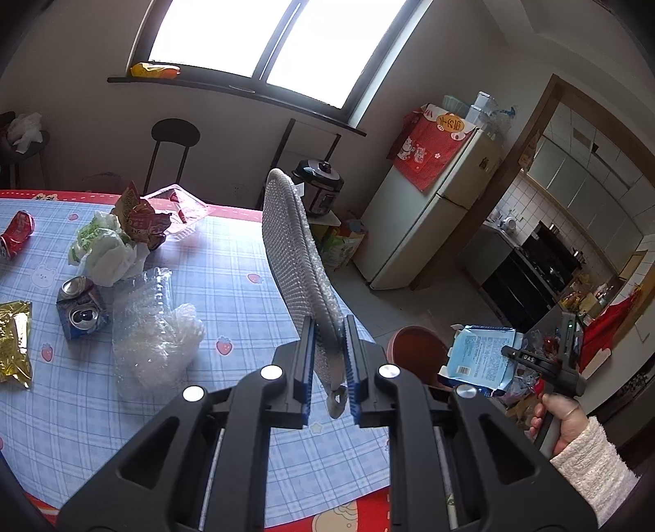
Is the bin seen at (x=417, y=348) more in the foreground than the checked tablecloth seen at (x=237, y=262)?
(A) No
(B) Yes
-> A
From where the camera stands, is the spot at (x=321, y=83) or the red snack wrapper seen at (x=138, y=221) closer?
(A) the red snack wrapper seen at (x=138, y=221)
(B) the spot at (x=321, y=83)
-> A
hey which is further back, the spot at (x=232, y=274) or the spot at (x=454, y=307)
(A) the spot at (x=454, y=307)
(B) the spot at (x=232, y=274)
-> A
